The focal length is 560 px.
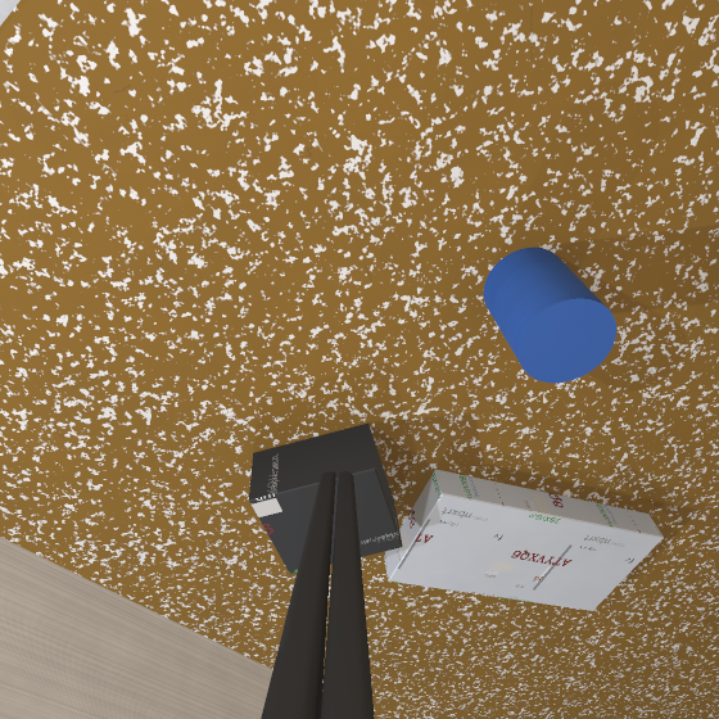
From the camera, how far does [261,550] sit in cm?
41.2

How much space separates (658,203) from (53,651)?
0.781m

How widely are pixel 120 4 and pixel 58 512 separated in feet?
1.000

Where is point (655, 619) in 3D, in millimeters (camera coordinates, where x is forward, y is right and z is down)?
(518, 275, 242)

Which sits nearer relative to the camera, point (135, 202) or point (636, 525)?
point (135, 202)

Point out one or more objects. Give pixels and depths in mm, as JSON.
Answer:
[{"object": "box", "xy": [297, 484], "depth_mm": 324}, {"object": "cylinder", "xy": [548, 316], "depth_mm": 251}]

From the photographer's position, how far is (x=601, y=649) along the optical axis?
0.539m

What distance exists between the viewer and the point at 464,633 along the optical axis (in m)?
0.501

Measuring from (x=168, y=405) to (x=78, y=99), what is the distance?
16.7 cm

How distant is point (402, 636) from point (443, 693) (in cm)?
12.2

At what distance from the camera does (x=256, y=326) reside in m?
0.307

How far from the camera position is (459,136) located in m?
0.261

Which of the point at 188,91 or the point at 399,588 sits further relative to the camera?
the point at 399,588

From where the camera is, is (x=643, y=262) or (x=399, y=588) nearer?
(x=643, y=262)

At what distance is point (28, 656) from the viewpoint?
64.8 centimetres

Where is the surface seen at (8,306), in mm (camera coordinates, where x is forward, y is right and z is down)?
(287, -181, -27)

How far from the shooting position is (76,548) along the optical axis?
0.393 meters

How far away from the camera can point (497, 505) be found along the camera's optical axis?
373mm
